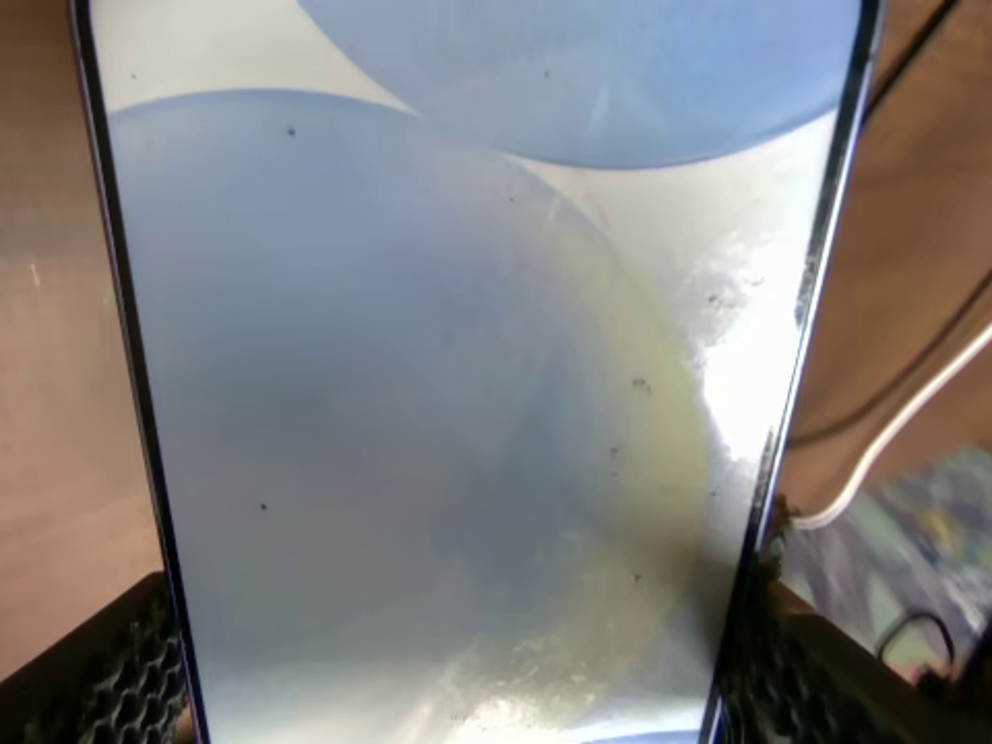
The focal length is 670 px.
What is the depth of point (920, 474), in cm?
86.5
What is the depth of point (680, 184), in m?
0.070
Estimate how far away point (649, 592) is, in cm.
8.9
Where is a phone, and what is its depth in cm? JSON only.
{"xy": [472, 205], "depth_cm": 7.1}
